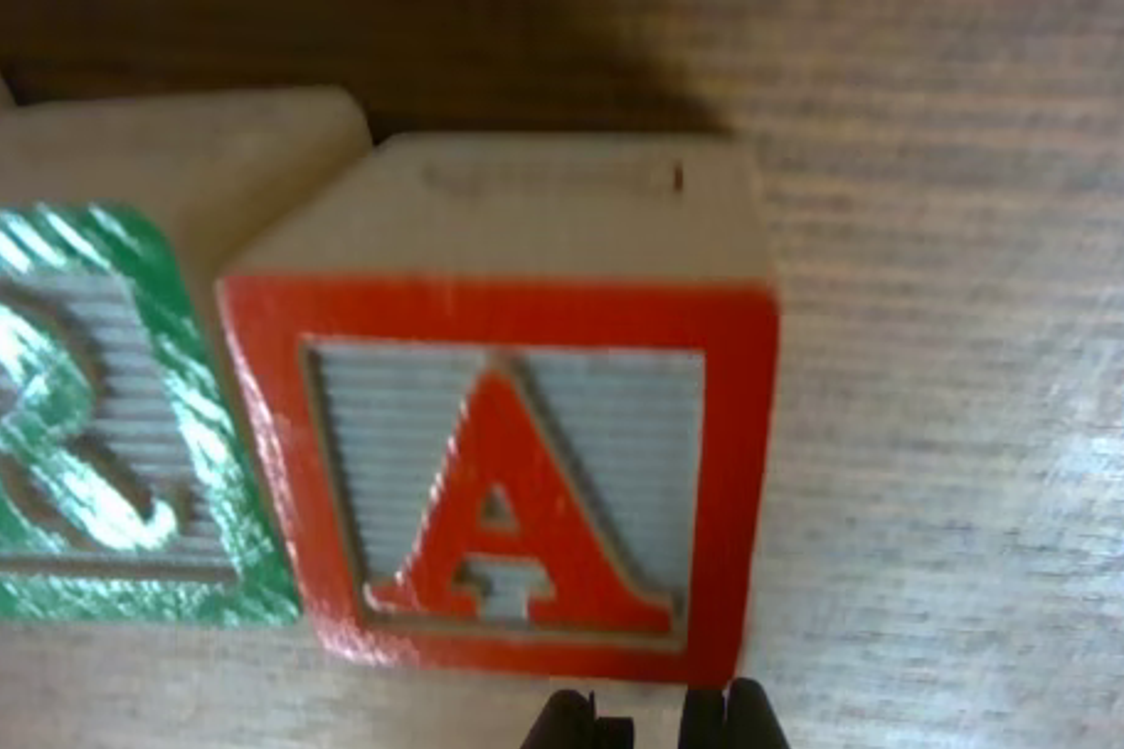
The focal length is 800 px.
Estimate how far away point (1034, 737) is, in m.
0.10
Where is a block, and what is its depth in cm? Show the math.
Position in the image: (501, 311)
Endpoints: (241, 381), (768, 415)
Span in pixels = √((768 − 241)² + (415 − 381)²) = 528 px
Physical span ≈ 3.0 cm
Depth = focal length × physical span / span in pixels = 800 × 3.0 / 528 = 4.5 cm
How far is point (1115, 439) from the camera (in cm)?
7.6
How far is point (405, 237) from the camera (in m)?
0.05
